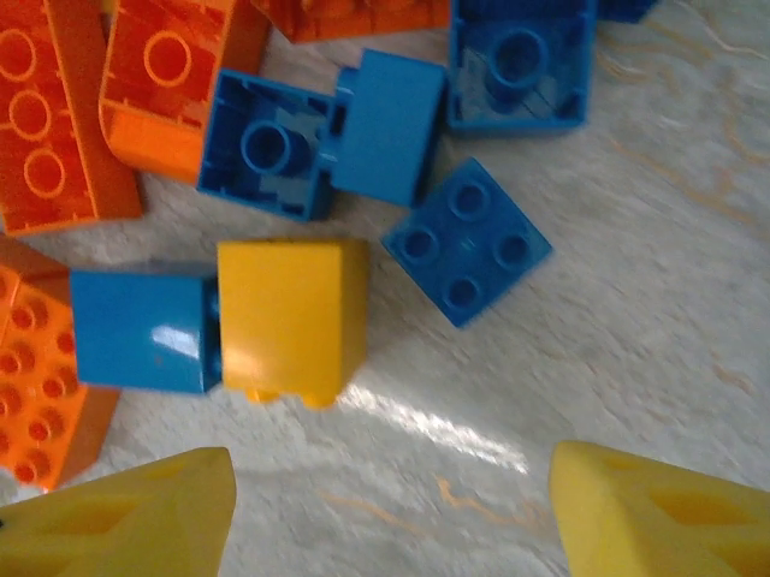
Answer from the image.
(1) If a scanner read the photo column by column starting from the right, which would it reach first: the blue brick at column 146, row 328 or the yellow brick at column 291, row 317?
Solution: The yellow brick.
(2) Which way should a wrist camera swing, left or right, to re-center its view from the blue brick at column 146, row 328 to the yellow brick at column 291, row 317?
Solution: Right.
